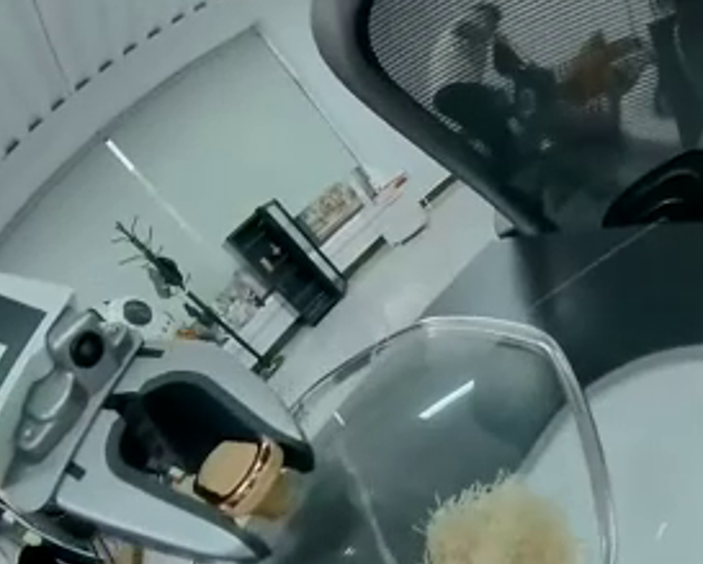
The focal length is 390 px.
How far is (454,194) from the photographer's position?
13.016 ft

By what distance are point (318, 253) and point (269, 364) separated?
1065 mm

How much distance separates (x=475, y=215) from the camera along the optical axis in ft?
10.274

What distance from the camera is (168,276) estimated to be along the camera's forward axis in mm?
3279

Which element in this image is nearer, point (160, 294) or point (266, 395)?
point (266, 395)

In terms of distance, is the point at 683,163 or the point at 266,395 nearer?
the point at 266,395

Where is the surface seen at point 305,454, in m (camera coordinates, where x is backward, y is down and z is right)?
(-0.177, 0.079, -0.025)

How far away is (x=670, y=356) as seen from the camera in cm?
12.7

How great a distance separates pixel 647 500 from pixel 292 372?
309.5cm

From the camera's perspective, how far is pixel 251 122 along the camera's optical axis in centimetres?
388.9

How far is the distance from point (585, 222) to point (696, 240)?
0.170m

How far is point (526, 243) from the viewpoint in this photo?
30.3 centimetres

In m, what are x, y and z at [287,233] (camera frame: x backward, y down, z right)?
(-3.522, -0.411, -0.539)

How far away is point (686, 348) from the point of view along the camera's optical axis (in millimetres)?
123

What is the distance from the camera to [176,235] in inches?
145.27

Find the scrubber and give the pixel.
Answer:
[487,557]

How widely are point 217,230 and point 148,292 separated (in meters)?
0.806

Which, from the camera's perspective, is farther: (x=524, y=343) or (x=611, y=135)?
(x=611, y=135)
